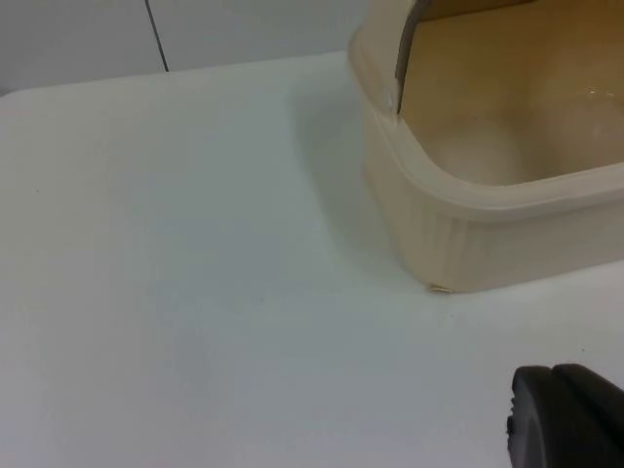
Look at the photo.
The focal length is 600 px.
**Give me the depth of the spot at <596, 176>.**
42.3cm

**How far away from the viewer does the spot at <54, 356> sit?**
49.2cm

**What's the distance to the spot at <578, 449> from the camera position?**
8.6cm

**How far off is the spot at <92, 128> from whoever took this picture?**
66.7cm

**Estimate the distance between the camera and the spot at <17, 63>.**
69.0cm

